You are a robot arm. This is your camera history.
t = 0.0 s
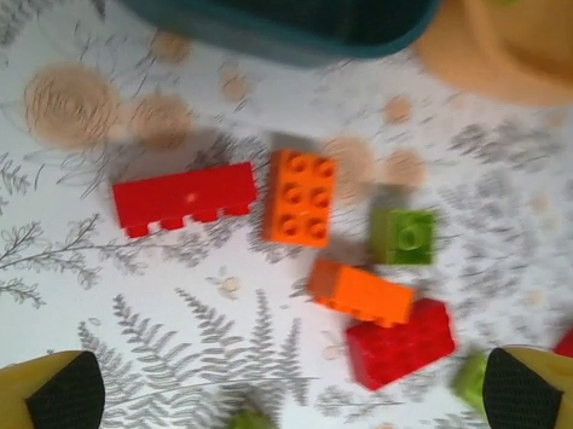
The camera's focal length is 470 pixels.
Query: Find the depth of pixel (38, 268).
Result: Approximately 0.212 m.
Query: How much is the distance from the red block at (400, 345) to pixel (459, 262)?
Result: Approximately 0.077 m.
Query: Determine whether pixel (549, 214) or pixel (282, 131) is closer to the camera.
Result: Pixel (282, 131).
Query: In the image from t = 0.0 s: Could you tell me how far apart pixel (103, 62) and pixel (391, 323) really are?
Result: Approximately 0.198 m.
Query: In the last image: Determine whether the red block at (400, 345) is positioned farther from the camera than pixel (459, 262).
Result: No.
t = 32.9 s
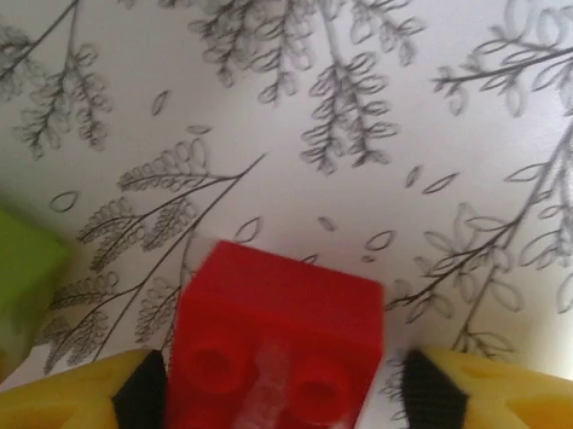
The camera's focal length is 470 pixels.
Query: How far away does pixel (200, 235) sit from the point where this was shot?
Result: Approximately 0.088 m.
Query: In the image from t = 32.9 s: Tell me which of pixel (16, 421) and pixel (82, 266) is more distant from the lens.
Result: Pixel (82, 266).
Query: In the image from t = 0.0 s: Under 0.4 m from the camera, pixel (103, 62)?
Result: Yes.
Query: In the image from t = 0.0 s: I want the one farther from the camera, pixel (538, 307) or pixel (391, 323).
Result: Pixel (538, 307).
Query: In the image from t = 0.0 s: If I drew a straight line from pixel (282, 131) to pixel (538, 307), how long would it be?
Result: Approximately 0.228 m.
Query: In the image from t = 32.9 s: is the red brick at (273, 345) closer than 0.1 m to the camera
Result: Yes.
